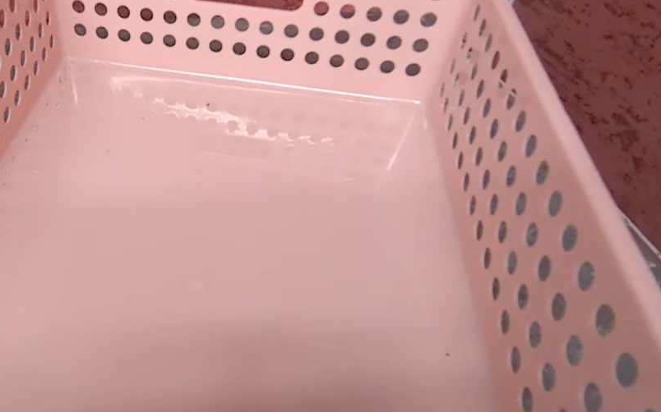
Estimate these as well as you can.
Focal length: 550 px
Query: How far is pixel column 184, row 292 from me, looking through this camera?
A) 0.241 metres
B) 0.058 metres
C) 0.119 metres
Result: A
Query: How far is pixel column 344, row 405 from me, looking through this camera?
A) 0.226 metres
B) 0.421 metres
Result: A
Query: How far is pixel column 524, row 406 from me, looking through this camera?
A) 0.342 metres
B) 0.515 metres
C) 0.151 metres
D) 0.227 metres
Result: D
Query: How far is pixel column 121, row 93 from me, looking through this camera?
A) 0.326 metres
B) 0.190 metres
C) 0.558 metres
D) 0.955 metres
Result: A
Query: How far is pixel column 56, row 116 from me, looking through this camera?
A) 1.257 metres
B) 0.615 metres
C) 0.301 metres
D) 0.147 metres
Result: C
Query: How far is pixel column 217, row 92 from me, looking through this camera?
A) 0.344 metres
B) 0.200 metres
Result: A
